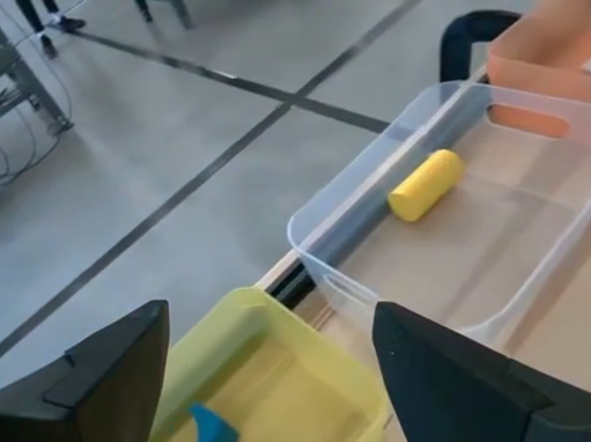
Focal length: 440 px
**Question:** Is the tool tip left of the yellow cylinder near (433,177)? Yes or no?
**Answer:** Yes

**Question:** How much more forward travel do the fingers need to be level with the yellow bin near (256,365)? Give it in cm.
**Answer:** 18.6 centimetres

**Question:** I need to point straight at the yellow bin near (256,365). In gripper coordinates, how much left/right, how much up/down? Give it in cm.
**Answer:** 0.2 centimetres to the right and 14.2 centimetres down

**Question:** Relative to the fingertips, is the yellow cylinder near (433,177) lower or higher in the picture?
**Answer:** Higher

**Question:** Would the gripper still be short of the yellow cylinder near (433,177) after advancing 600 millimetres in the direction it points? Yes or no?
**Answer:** No

